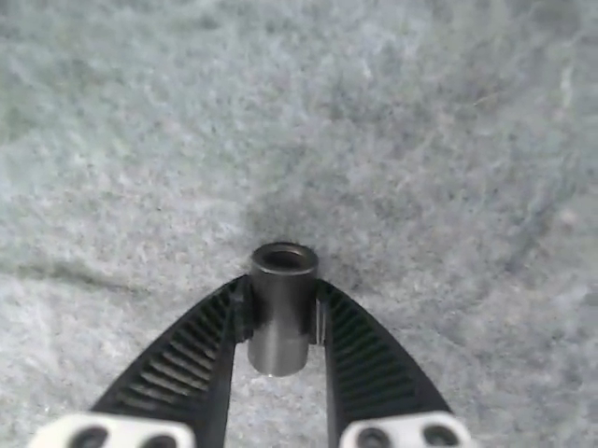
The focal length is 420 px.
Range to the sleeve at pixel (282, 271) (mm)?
108 mm from the camera.
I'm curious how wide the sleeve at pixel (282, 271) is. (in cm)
It measures about 1.7 cm.
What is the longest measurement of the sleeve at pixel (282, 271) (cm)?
It measures roughly 3.8 cm.
